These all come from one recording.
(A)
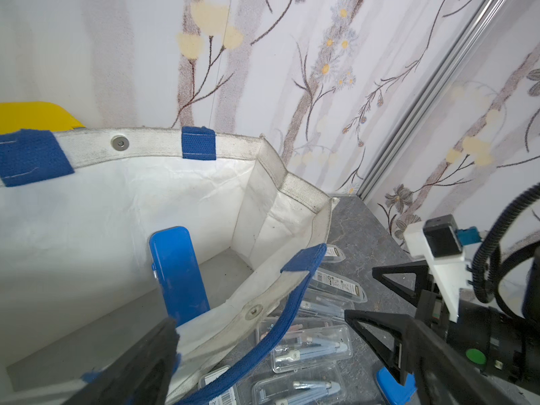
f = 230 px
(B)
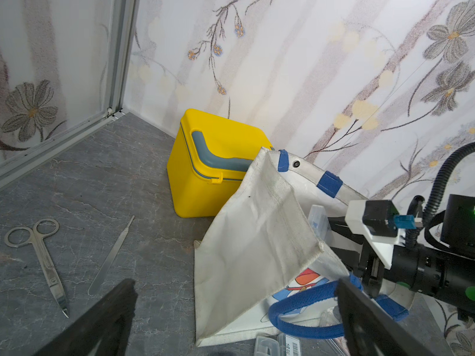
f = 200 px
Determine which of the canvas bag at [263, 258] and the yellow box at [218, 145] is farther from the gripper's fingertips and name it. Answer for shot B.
The yellow box.
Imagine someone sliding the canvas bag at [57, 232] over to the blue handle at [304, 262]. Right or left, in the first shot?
Right.
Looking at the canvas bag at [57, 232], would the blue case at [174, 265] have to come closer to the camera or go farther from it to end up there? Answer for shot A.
Closer.
